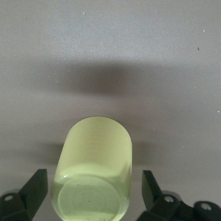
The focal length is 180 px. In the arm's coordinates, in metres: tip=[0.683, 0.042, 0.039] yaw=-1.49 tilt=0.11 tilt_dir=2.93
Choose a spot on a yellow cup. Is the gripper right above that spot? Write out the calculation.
Yellow cup: at (94, 161)
Where the gripper would land: (96, 175)
Error right in the image ≈ 0.003 m
Error up in the image ≈ 0.033 m
Image right, in the arm's axes = (cos(yaw), sin(yaw)) = (cos(-1.49), sin(-1.49)) = (0.081, -0.997)
Image up, in the arm's axes = (-sin(yaw), cos(yaw)) = (0.997, 0.081)
Move = error right × image right + error up × image up = 0.003 × (0.081, -0.997) + 0.033 × (0.997, 0.081) = (0.033, 0.000) m
New position = tip + move = (0.683, 0.042) + (0.033, 0.000) = (0.716, 0.042) m
Distance to move = √(0.033² + 0.000²) = 0.033 m
Lined up (within 0.02 m)? 0.033 ≥ 0.02, so no
